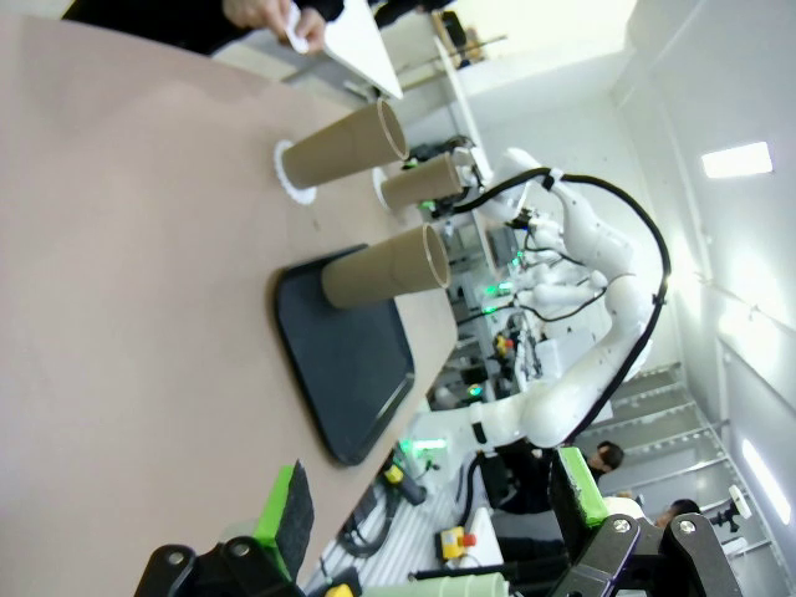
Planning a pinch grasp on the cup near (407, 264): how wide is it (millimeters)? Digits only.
71
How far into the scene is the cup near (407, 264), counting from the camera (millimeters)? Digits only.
556
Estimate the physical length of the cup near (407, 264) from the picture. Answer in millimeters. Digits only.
172
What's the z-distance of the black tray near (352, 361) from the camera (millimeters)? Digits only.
637
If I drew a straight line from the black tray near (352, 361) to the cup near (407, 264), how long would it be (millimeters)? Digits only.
170
